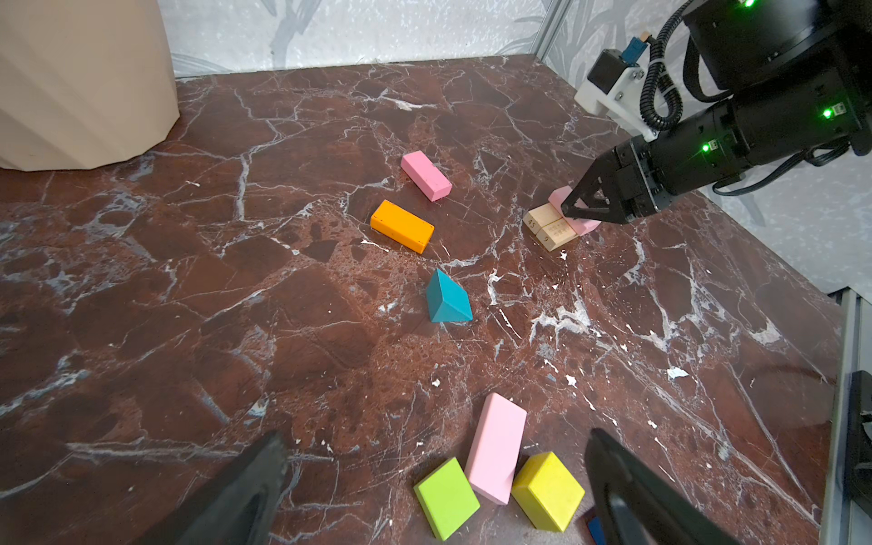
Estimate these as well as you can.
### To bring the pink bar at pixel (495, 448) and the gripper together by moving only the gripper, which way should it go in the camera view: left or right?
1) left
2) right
2

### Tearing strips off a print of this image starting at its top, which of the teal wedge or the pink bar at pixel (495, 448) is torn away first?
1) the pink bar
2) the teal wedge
2

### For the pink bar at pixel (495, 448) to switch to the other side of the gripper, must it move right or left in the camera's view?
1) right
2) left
2

